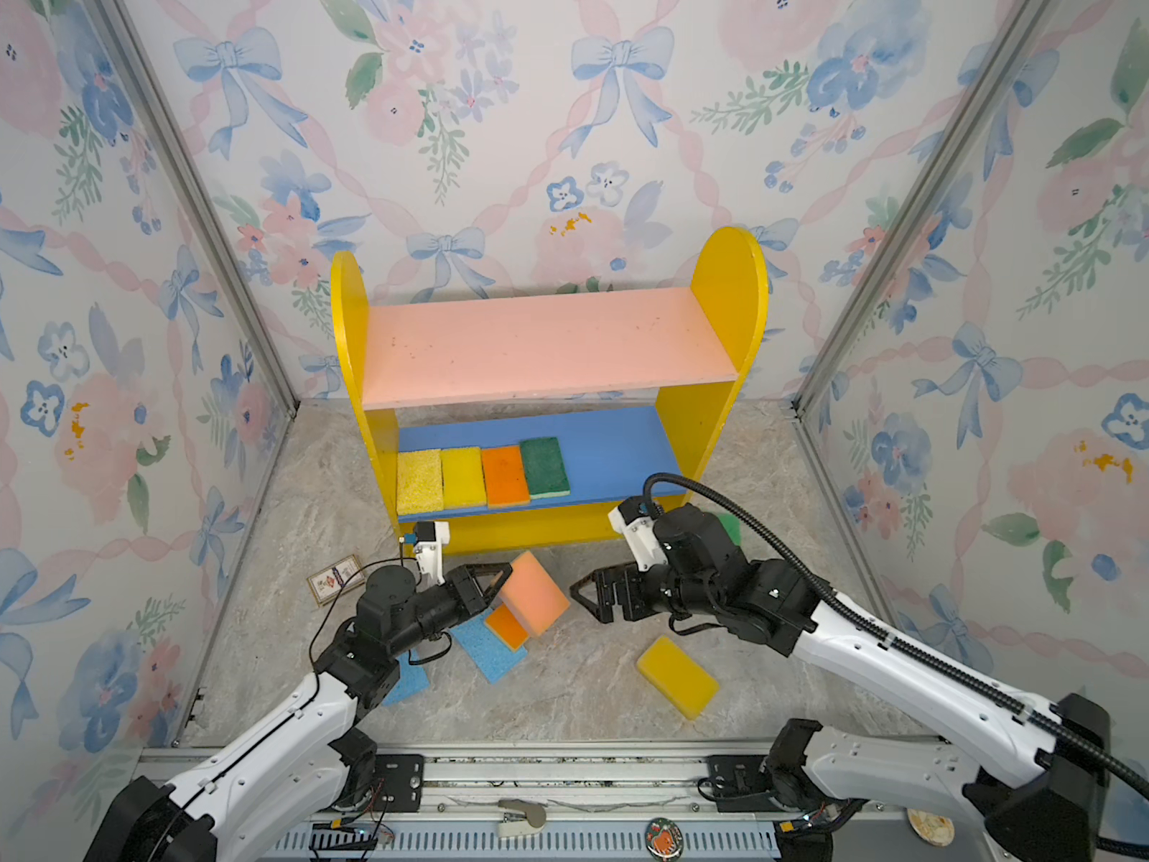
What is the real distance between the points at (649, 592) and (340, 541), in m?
0.610
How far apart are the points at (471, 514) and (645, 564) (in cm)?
29.7
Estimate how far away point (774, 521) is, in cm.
103.9
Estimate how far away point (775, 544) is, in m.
0.501
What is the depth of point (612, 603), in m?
0.653
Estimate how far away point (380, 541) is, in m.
1.006
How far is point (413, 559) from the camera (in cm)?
72.7
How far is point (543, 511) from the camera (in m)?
0.854
